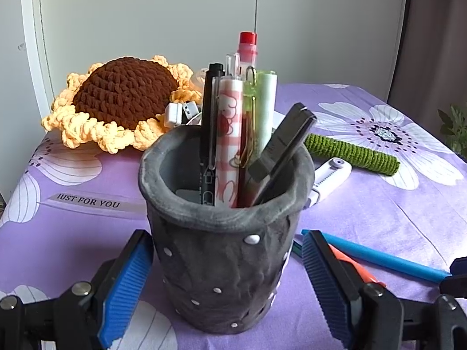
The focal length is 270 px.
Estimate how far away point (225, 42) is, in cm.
62.6
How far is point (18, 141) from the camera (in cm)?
53.0
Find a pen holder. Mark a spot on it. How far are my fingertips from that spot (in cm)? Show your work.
Where the fingertips would meet: at (231, 236), depth ~ 13.1 cm
Pen holder: at (223, 258), depth ~ 9.1 cm
Ahead = object depth - fingertip depth = 9.1 - 13.1 = -4.0 cm
Right of the fingertips ~ -0.2 cm
Down from the fingertips ~ -0.2 cm
Distance = sqrt(ahead**2 + right**2 + down**2) = sqrt((-4.0)**2 + (-0.2)**2 + (-0.2)**2) = 4.0 cm
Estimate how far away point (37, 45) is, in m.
0.474
